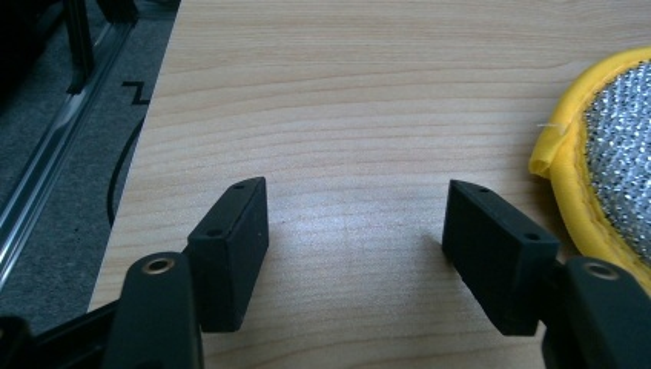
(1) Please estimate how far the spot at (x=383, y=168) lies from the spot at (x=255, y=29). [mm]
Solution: 98 mm
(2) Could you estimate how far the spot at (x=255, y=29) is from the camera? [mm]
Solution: 164 mm
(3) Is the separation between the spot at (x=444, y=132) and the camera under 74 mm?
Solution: no
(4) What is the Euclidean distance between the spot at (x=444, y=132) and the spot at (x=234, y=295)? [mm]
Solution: 103 mm
